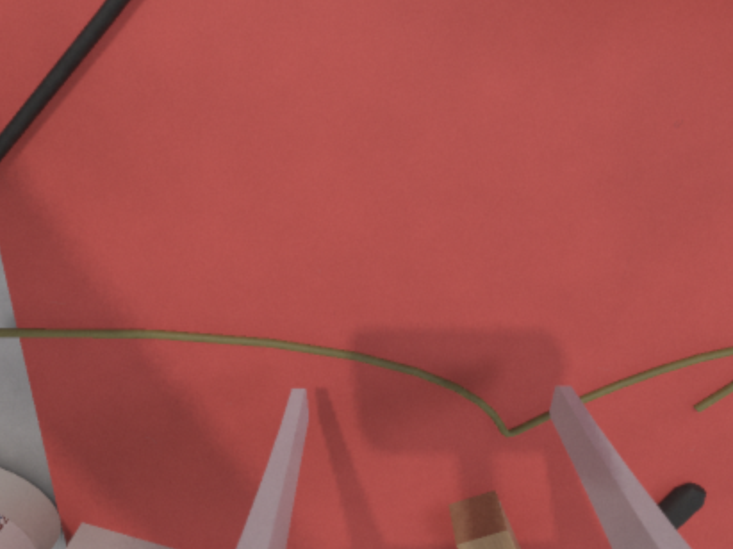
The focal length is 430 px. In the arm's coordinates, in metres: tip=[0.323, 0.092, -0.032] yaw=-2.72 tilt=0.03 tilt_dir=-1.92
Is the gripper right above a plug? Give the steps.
Plug: at (682, 503)
Spot straight below the gripper: (423, 363)
Offset right in the image ≈ 0.120 m
Offset up in the image ≈ -0.076 m
Image right, in the arm's axes = (cos(yaw), sin(yaw)) = (cos(-2.72), sin(-2.72)) = (-0.912, -0.409)
Image up, in the arm's axes = (-sin(yaw), cos(yaw)) = (0.409, -0.912)
Move = offset right * image right + offset up * image up = 0.120 * (-0.912, -0.409) + (-0.076) * (0.409, -0.912) = (-0.141, 0.020) m
Target = tip + move = (0.323, 0.092) + (-0.141, 0.020) = (0.182, 0.112) m
Distance to move = sqrt((-0.141)^2 + 0.020^2) = 0.142 m
Lined up (within 0.02 m)? 0.142 >= 0.02, so no
